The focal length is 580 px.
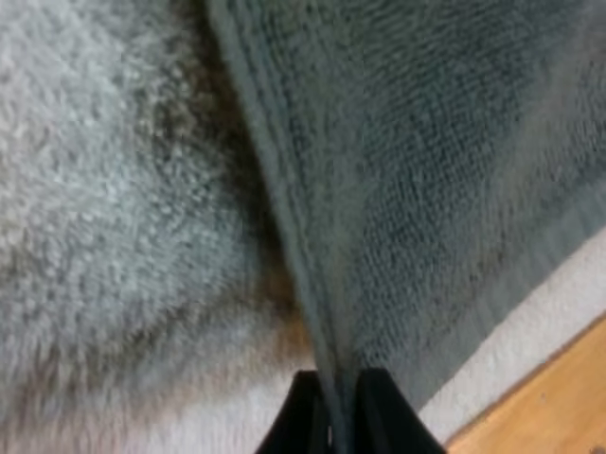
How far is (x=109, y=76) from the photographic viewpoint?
9.4 cm

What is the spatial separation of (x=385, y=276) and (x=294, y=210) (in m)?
0.035

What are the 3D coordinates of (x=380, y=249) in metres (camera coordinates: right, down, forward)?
(0.014, 0.003, 0.126)

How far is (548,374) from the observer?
258 millimetres

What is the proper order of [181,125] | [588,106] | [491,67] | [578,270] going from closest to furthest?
[181,125] → [491,67] → [588,106] → [578,270]

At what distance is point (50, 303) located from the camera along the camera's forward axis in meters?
0.102

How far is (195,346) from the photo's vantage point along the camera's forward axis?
0.128m

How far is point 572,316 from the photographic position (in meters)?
0.254

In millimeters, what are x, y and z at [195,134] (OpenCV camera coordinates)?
(-22, -19, 107)

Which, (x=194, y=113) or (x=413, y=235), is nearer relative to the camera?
(x=194, y=113)

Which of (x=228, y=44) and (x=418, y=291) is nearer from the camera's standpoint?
(x=228, y=44)

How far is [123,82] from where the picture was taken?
96 millimetres

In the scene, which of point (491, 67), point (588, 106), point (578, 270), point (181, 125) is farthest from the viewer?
point (578, 270)

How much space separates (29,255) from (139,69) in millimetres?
36

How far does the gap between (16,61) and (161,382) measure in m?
0.071

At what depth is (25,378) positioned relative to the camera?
0.104 metres

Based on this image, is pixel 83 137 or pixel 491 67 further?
pixel 491 67

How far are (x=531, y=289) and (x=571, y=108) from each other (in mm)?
54

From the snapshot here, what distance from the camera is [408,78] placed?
0.377ft

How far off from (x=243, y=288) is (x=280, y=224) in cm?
3.1

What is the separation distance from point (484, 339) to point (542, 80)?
7.2 cm

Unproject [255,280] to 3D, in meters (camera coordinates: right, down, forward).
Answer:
(-0.013, 0.009, 0.123)

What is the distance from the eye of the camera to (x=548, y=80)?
0.465ft
